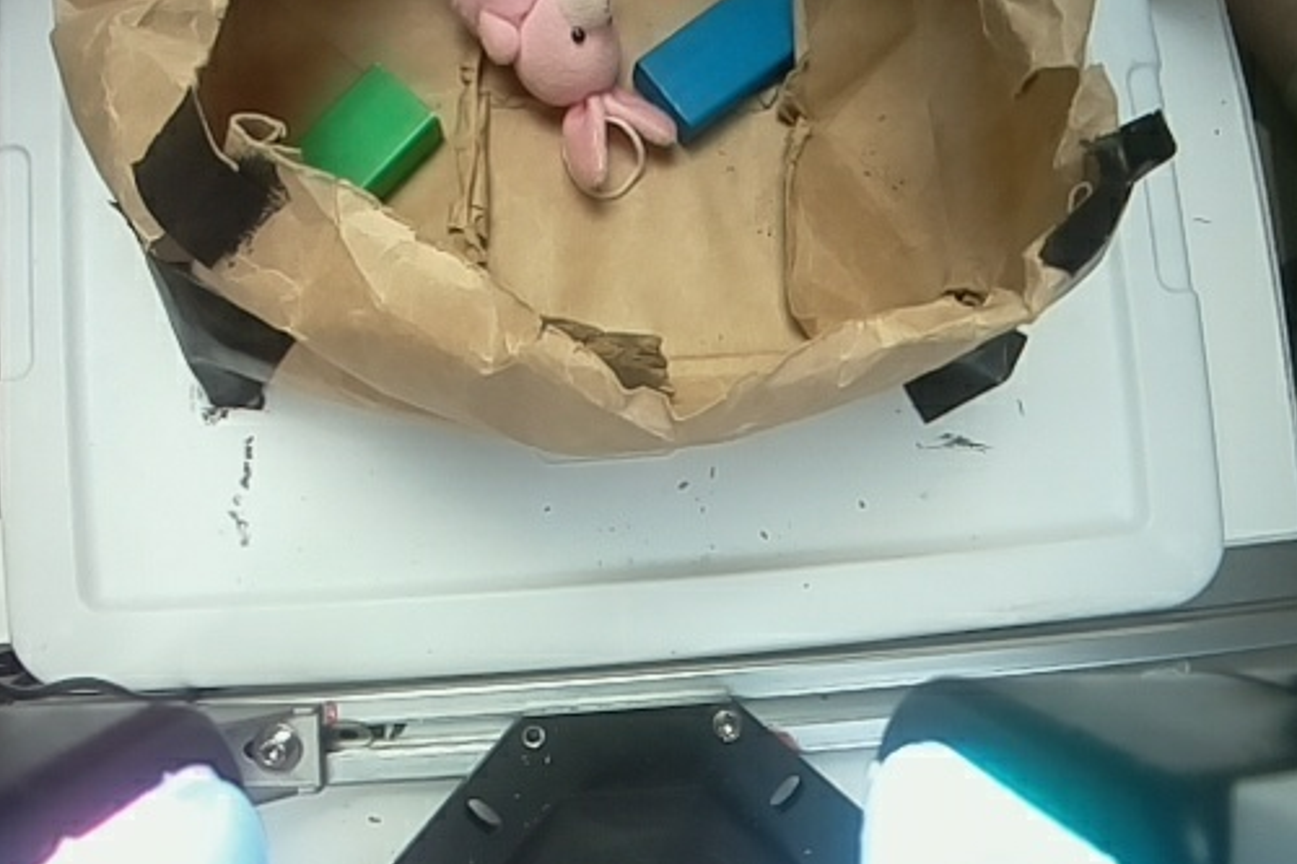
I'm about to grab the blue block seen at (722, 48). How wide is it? approx. 3.1 cm
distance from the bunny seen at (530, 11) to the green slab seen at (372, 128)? approx. 6.1 cm
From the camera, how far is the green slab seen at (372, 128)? approx. 27.0 cm
